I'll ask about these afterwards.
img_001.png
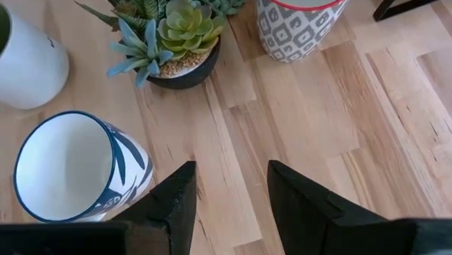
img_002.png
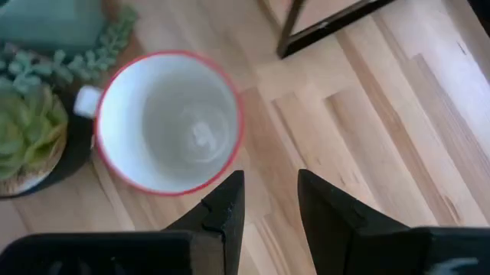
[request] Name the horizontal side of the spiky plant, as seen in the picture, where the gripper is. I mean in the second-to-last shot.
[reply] right
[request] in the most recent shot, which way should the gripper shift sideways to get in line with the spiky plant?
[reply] left
